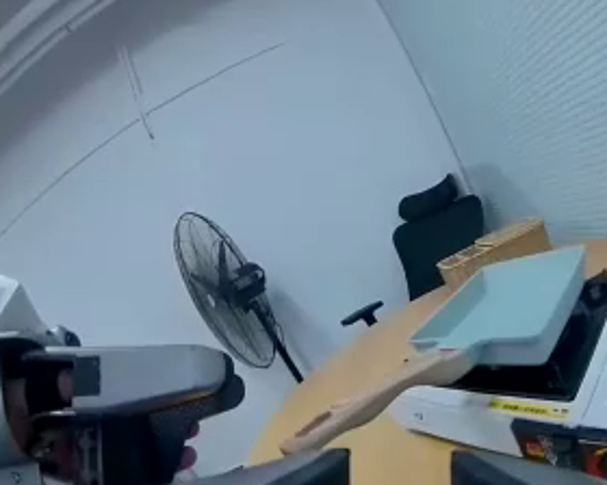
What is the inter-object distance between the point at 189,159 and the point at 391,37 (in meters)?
1.137

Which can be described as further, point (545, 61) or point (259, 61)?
point (259, 61)

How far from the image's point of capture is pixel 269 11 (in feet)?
5.448

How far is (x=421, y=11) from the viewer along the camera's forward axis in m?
1.076

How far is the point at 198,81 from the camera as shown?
5.548 feet

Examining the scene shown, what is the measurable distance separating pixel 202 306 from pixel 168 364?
4.767ft

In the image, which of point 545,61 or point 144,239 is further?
point 144,239

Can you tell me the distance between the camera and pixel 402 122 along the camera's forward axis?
1.461m

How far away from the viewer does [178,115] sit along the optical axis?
169.7cm

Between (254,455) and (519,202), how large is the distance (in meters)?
1.083

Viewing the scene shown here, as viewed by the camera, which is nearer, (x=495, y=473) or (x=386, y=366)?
(x=495, y=473)

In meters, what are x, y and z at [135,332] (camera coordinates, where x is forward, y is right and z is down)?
(1.705, -0.902, 0.446)

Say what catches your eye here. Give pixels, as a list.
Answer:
- pan (510, 306)

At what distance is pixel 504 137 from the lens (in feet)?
3.009

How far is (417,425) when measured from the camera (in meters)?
0.323

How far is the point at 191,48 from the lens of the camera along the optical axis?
1.710 meters

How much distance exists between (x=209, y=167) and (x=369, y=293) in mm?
989

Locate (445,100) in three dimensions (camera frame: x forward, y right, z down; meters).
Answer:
(1.213, 0.546, -0.599)
